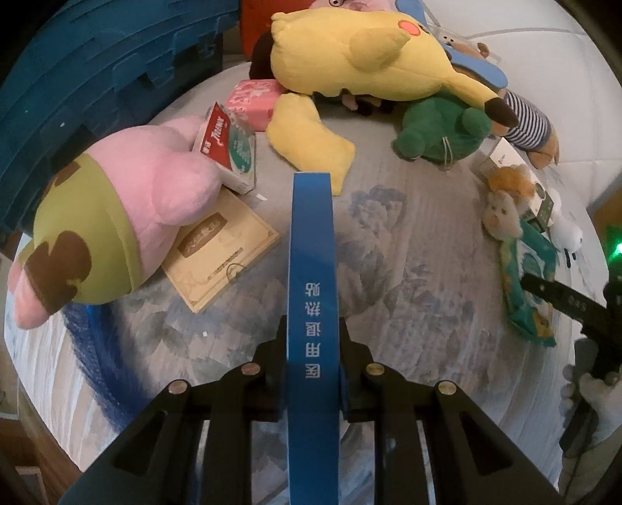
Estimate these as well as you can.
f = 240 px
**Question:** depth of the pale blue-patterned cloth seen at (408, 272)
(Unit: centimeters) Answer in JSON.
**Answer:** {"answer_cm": 20.8}

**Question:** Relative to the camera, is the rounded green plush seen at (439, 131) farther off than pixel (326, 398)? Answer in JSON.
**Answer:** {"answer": true}

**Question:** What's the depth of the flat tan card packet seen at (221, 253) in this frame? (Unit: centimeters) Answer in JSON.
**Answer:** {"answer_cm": 19.5}

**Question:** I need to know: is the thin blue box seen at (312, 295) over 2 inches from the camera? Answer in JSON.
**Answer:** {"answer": true}

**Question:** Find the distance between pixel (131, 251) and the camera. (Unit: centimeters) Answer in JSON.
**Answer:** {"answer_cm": 11.9}

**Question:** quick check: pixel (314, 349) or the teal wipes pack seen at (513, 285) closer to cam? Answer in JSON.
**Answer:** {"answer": "pixel (314, 349)"}

